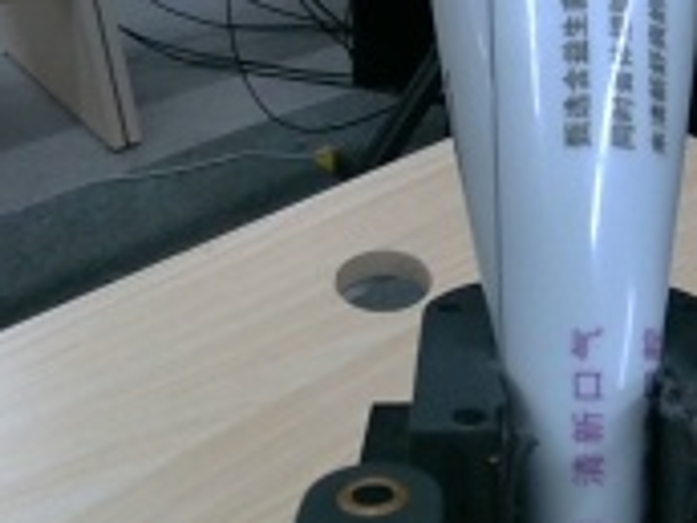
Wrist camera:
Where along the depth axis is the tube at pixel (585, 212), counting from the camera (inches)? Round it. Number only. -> 3
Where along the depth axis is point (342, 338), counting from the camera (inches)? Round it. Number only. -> 17
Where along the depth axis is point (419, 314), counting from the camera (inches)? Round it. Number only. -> 17
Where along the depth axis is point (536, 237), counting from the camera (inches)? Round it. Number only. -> 3
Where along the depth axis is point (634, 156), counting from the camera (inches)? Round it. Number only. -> 3
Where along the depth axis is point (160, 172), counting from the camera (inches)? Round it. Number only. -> 71
